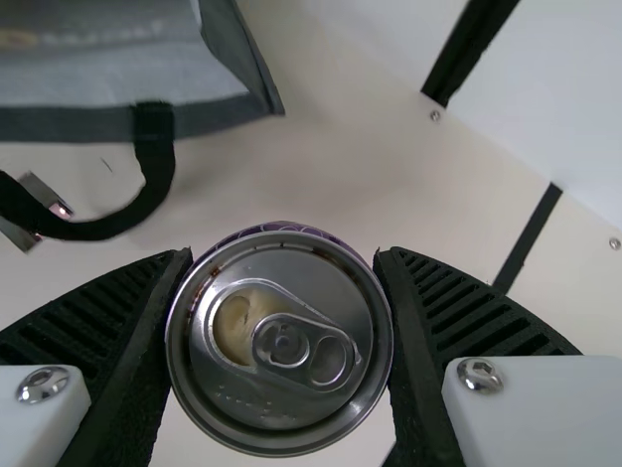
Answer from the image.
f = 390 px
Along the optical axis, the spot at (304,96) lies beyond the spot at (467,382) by 0.406 meters.
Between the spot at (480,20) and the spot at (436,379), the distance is 0.415 meters.
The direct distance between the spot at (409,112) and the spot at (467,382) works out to 0.460 meters.
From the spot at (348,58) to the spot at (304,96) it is 0.086 meters.
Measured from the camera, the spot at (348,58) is 0.496 meters away.
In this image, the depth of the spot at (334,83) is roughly 0.480 meters.
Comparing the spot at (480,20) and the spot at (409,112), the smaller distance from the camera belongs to the spot at (480,20).
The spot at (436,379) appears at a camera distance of 0.070 meters.
